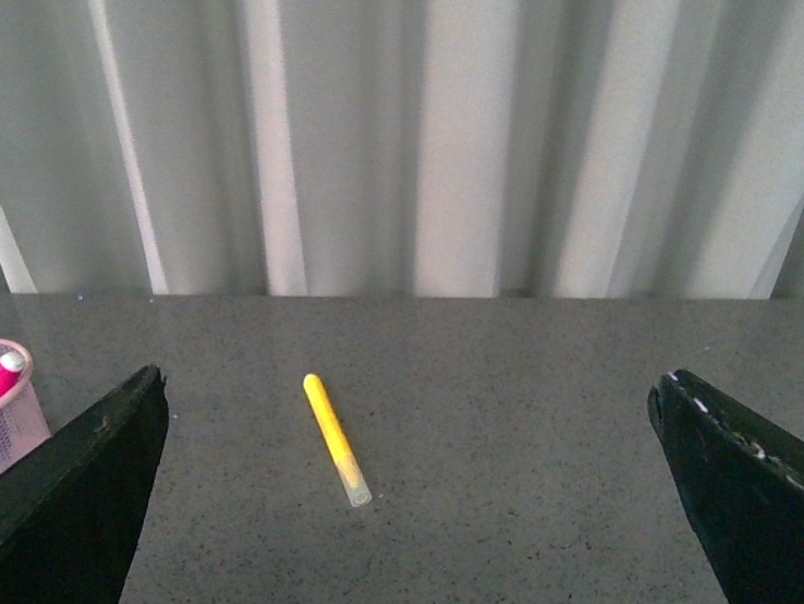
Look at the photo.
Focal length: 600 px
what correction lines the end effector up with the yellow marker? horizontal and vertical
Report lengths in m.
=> 0.022 meters left and 0.283 meters down should do it.
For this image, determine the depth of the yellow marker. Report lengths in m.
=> Roughly 0.457 meters from the viewpoint.
